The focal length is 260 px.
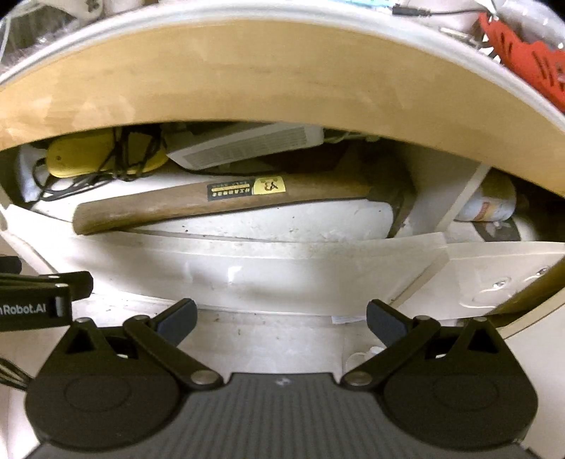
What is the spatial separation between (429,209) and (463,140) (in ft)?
0.34

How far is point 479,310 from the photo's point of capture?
0.919ft

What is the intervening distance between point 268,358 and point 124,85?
34.0cm

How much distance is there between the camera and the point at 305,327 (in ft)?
1.18

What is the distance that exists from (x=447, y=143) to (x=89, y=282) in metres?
0.23

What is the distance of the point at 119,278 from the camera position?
250 mm

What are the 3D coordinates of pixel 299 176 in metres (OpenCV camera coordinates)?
(0.016, -0.053, 0.222)

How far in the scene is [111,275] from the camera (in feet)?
0.80

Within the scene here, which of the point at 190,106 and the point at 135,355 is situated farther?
the point at 190,106

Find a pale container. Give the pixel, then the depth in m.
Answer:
(491, 205), 0.203 m

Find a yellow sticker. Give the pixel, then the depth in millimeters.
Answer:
[269,185], 213 millimeters

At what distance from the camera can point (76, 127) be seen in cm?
10.5

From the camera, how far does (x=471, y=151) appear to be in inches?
4.28

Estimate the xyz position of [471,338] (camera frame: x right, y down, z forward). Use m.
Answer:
(0.061, 0.032, 0.062)

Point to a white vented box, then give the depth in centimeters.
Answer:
[243, 145], 21.5 centimeters

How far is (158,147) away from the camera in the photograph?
8.99 inches

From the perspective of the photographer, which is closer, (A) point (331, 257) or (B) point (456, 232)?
(A) point (331, 257)

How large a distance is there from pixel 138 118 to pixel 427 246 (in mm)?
211

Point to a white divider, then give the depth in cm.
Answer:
[463,198], 15.9 cm

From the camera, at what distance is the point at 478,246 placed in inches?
6.87

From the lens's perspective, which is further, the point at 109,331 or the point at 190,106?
the point at 190,106
